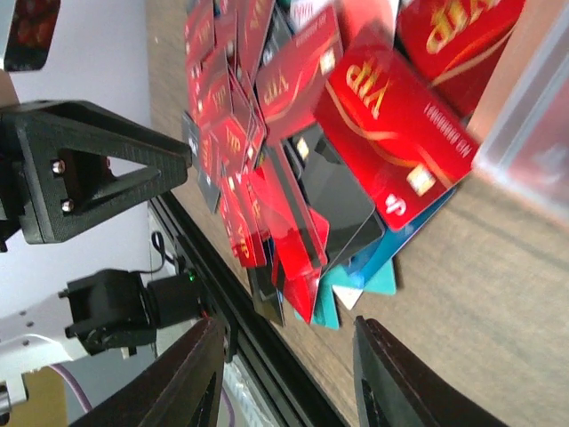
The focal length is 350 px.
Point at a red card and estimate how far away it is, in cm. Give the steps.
Position in the image: (405, 164)
Opposite edges: (344, 160), (429, 90)
Size in pixels = √((429 - 344)² + (160 - 90)²) = 110 px
True size ≈ 5.3 cm
Distance from the camera = focal length × true size / size in pixels = 350 × 5.3 / 110 = 16.9 cm
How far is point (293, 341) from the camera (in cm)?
28.9
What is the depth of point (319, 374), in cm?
26.4
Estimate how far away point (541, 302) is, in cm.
12.7
